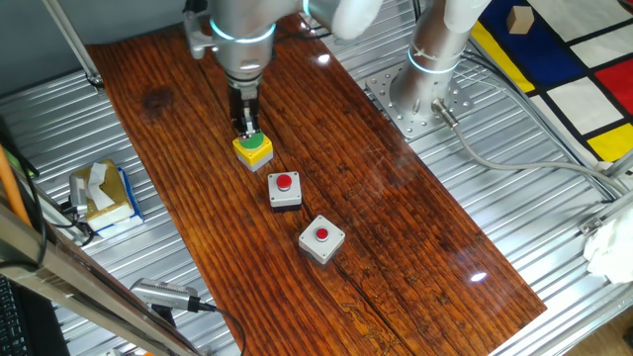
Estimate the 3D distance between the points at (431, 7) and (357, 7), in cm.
36.7
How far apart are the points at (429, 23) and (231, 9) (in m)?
0.497
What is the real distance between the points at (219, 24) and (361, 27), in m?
0.217
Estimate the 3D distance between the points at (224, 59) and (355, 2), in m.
0.237
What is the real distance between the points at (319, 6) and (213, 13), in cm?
16.2
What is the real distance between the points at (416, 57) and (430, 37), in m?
0.080
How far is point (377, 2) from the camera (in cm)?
68.3
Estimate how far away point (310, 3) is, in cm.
69.0
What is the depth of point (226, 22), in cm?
67.8
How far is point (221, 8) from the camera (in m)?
0.662
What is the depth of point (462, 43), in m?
1.010
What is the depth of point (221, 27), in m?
0.694
